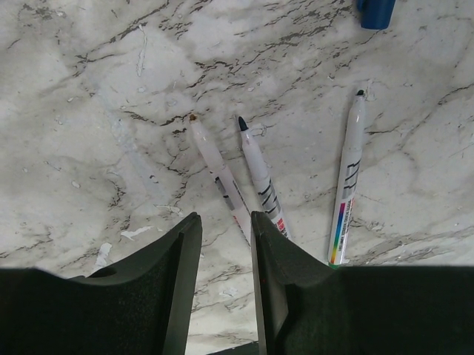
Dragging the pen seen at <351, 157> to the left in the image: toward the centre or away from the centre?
toward the centre
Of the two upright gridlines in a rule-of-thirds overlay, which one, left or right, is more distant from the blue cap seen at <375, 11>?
left
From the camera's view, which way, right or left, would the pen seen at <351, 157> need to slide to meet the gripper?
left
